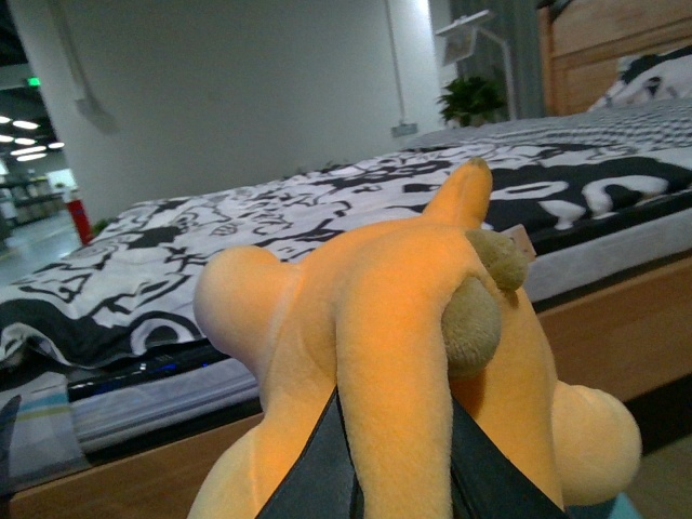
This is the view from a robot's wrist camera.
**Question:** Please verify whether the lens is less than 40 inches from point <657, 264>.
a: No
b: Yes
**Answer:** b

**Question:** What distance is the plush animal at <400, 325> from the camera at?
a: 1.8 inches
b: 3.0 inches
c: 0.7 inches
d: 1.1 inches
**Answer:** b

**Question:** Which is more close to camera, point <275, 427> or point <469, 420>?
a: point <469, 420>
b: point <275, 427>
**Answer:** a

**Question:** As seen in the photo, which lies farther from the camera: point <424, 361> or point <305, 382>?
a: point <424, 361>
b: point <305, 382>
**Answer:** b

**Question:** i need the depth for point <546, 478>
a: 4.5 inches
b: 9.2 inches
**Answer:** a

